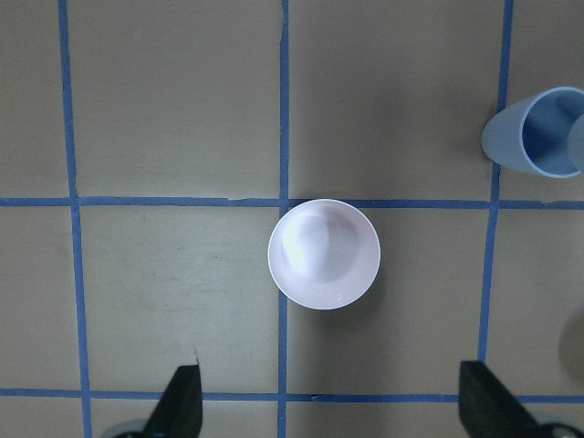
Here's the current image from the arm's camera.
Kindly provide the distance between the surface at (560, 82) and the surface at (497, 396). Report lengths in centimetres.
My estimate is 46.2 centimetres.
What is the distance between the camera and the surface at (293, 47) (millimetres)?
Close to 457 millimetres.
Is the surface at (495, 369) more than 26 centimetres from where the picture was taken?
yes
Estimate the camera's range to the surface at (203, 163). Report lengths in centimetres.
Somewhere near 47.5 centimetres.
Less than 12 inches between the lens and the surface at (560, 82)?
no
